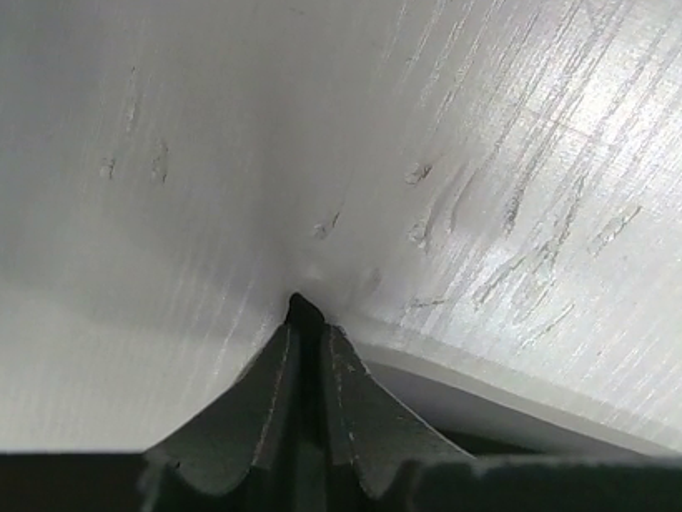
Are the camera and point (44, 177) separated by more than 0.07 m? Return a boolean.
true
